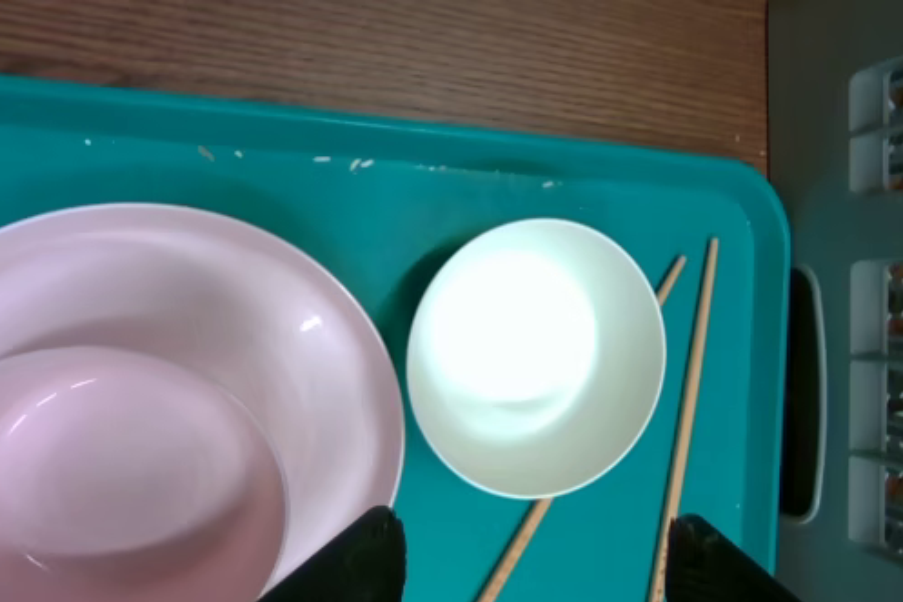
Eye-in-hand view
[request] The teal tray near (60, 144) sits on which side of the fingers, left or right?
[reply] Easy: left.
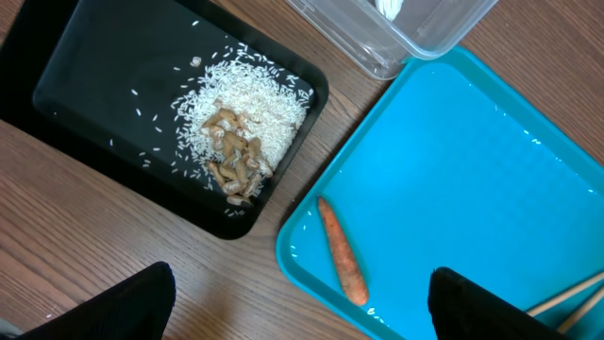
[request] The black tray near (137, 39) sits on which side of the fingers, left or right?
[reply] Easy: left.
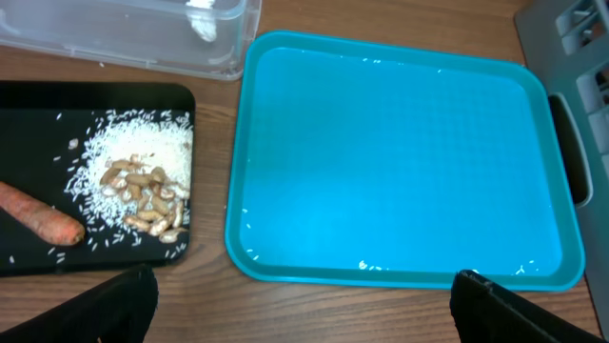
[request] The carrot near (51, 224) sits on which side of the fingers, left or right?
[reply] Easy: left.
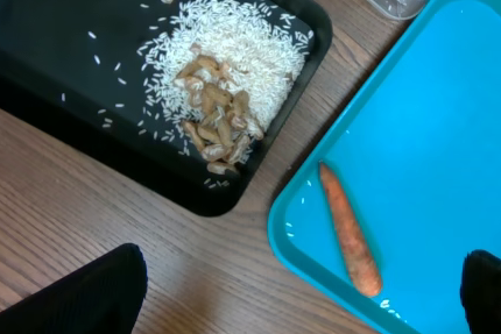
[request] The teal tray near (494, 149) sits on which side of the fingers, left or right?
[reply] Easy: right.
